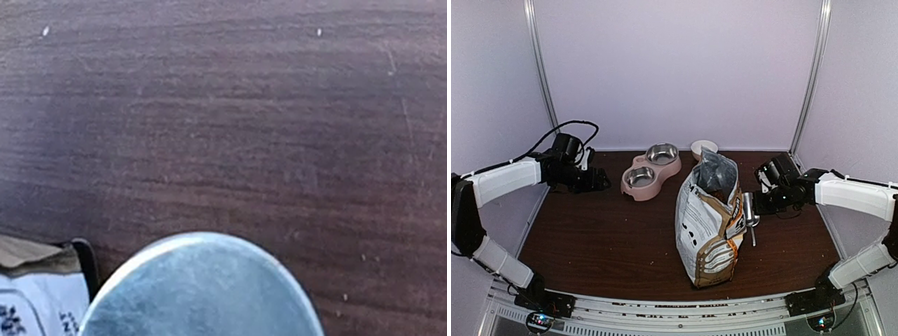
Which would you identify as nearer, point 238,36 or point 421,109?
point 421,109

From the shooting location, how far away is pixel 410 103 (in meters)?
0.191

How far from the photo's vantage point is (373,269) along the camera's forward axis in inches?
7.09

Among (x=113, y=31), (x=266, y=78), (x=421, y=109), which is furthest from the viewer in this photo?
(x=113, y=31)

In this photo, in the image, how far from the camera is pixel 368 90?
19.9 cm

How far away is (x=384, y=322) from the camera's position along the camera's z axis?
173 mm

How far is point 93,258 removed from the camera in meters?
0.223

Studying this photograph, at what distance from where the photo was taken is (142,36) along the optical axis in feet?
0.811

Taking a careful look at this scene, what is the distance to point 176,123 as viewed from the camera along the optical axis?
0.742 feet

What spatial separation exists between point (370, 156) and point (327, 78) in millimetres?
39

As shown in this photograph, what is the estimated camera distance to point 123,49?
24.9 centimetres

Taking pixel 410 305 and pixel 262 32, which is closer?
pixel 410 305

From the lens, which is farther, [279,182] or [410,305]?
[279,182]

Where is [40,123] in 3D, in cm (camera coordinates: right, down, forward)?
(-9.9, -2.5, 25.7)

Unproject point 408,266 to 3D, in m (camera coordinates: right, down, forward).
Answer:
(0.069, 0.037, 0.176)

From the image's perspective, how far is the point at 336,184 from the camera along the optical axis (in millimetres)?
194

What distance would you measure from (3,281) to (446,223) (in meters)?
0.163

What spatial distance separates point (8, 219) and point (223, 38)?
0.473ft

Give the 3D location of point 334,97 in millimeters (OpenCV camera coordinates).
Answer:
(46, -30, 203)

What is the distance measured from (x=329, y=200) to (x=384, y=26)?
8.1 cm

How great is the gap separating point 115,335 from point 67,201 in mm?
143

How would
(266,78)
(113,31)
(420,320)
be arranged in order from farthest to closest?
(113,31) → (266,78) → (420,320)
